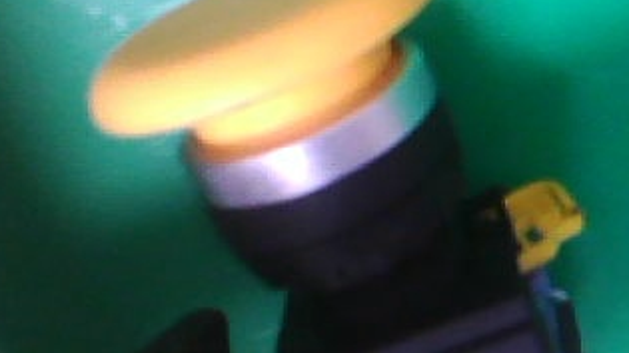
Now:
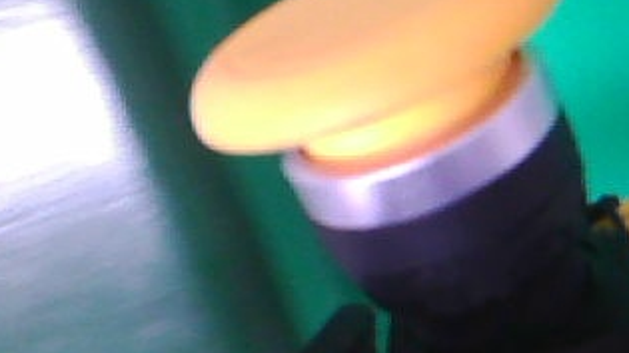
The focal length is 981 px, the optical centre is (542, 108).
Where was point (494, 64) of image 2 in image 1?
moved
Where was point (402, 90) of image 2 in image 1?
moved
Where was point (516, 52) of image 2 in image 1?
moved
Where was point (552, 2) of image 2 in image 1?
moved
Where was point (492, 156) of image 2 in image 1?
moved
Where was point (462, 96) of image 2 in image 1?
moved
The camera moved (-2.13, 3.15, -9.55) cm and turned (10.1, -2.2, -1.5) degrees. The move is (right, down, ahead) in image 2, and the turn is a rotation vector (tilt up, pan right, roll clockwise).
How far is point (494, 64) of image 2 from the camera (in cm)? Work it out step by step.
In image 1: it moved, so can't triangulate
Depth by eye ~ 9.6 cm
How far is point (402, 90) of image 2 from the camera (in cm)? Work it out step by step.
In image 1: it moved, so can't triangulate
Depth by eye ~ 8.8 cm
